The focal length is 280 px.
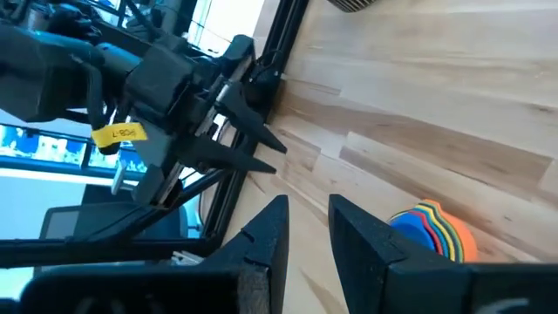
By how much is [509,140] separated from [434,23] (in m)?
0.176

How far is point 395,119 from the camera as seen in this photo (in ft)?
1.234

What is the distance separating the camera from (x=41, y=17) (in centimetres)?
23.4

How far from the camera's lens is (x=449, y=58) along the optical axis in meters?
0.335

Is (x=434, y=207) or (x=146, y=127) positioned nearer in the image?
(x=146, y=127)

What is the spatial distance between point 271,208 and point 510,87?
31.7 centimetres

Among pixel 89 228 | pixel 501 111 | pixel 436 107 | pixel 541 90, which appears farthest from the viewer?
pixel 89 228

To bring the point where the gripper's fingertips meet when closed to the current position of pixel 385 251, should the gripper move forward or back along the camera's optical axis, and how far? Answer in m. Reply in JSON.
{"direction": "back", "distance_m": 0.046}

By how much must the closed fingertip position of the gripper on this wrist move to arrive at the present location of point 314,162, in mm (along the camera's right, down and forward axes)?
(41, -10, 368)

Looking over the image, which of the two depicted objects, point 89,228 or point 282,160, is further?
point 89,228

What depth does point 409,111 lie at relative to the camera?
0.363 metres

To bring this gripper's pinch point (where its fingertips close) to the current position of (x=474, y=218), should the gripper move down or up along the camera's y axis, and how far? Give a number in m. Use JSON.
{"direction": "down", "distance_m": 0.044}

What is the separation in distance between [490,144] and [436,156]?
0.054 metres

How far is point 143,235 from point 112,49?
41.4 centimetres

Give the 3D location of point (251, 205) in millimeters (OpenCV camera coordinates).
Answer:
(-68, 100, 597)

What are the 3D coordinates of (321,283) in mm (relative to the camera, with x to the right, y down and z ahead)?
(56, 189, 424)

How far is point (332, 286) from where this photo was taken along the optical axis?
40.8 centimetres

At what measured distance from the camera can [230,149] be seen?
256 mm

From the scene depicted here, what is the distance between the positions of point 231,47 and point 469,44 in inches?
10.61

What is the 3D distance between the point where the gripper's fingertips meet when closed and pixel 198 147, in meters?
0.162

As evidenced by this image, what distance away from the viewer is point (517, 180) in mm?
268

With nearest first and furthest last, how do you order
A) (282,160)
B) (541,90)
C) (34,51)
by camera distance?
(34,51), (541,90), (282,160)

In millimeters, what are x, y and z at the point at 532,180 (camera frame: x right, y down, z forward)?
(231, 21, 260)

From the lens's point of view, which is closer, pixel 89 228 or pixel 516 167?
pixel 516 167

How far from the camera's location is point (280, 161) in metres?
0.548

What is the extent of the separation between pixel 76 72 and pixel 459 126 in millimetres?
368

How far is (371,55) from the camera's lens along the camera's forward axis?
0.424m
